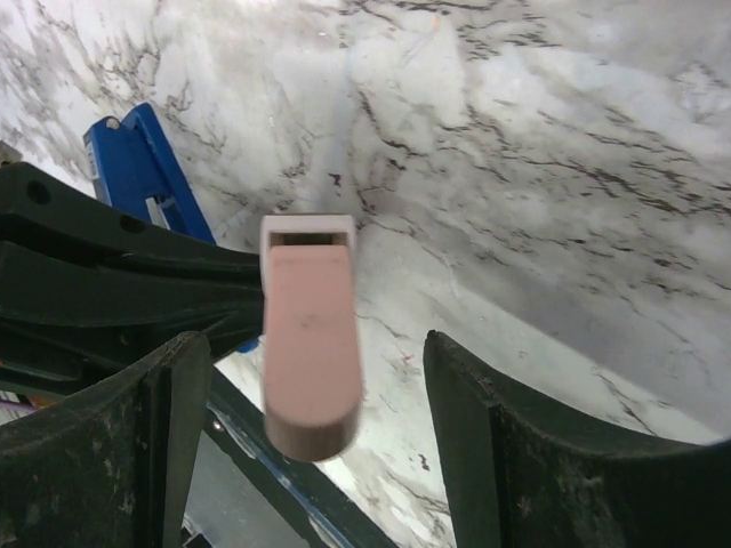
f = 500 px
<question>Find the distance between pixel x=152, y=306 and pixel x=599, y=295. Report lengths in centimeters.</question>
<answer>14.2cm</answer>
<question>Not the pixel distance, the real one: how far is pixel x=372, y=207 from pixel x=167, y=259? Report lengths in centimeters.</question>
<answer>7.8cm</answer>
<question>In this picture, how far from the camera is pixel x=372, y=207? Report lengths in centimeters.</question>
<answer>18.1cm</answer>
